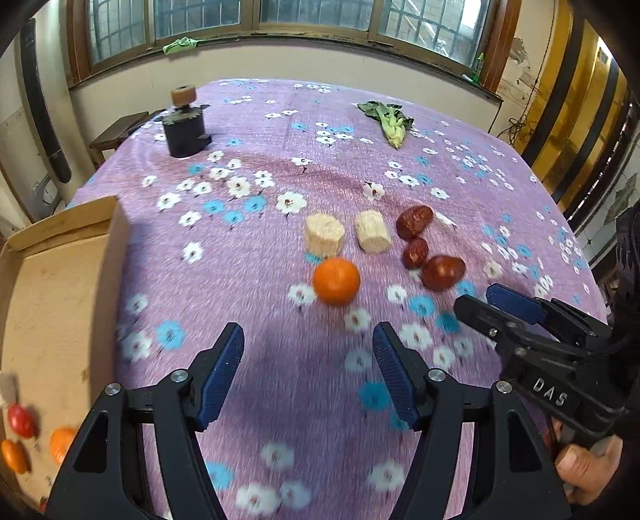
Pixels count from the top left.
Suppose the green leafy vegetable at (394, 123) and the white chunk at (374, 239) were aligned directly in front of the lens, one behind the other. Which would hide the other, the green leafy vegetable at (394, 123) or the white chunk at (374, 239)? the white chunk
If fog creeps into the image from the top edge, which of the white chunk at (374, 239) or the green leafy vegetable at (394, 123) is swallowed first? the green leafy vegetable
Is the claim 'the green leafy vegetable at (394, 123) is nearer the camera than the white chunk at (374, 239)' false? yes
Treating the picture as a map oriented with north at the top, which is further south: the green leafy vegetable at (394, 123) or the white chunk at (374, 239)? the white chunk
